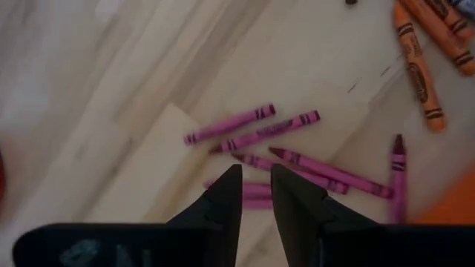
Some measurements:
Q1. To nest the maroon-purple crayon near (x=360, y=182) onto the purple crayon near (x=221, y=128), which horizontal direction must the maroon-purple crayon near (x=360, y=182) move as the camera sees it: right or left?
A1. Left

Q2. For someone standing behind the camera and looking the same way, is the orange crayon near (x=418, y=67) to their right or left?
A2. Right

Q3. If the arm adds an item to the right end of the row formed by the purple crayon near (x=221, y=128) and the orange crayon near (x=418, y=67), which one does it go next to, the purple crayon near (x=221, y=128) or the orange crayon near (x=418, y=67)?
A3. The orange crayon

Q4. Does the left side of the frame lie nearer to the maroon-purple crayon near (x=360, y=182) than the right side does?
A4. No

